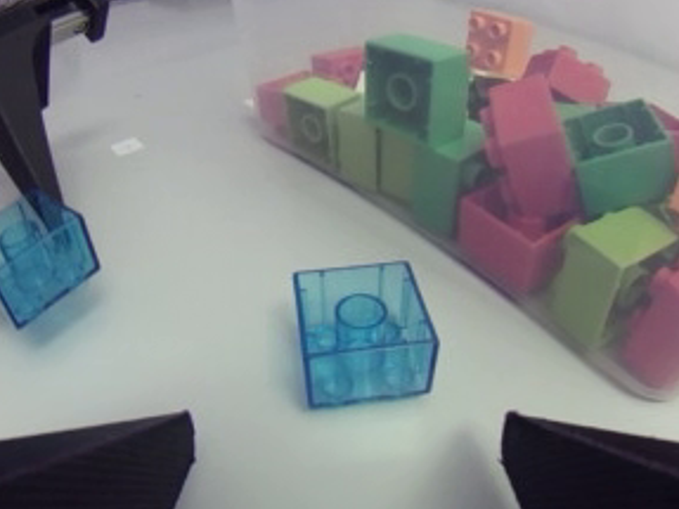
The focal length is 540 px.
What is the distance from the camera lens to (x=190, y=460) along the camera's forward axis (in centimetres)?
10.8

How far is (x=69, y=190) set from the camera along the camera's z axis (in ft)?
0.767

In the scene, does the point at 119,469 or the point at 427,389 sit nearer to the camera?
the point at 119,469

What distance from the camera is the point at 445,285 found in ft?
0.569

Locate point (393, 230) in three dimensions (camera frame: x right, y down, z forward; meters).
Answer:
(0.020, -0.009, 0.198)

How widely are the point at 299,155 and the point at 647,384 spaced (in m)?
0.173

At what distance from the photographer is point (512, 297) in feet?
0.547

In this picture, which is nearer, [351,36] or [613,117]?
[613,117]

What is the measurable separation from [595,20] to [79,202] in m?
0.215

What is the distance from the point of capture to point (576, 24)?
0.102 meters

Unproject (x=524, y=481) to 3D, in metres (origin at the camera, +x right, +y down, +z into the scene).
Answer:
(0.036, 0.044, 0.094)

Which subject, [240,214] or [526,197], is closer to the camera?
[526,197]

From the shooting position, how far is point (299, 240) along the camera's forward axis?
19.4 cm

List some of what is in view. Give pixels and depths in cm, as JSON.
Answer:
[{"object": "loose blue brick", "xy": [365, 334], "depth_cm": 13.0}]

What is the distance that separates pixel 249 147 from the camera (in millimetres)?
260

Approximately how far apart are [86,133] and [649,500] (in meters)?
0.321

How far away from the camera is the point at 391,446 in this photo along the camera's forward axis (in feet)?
0.409

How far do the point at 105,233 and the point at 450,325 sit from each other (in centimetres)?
13.8
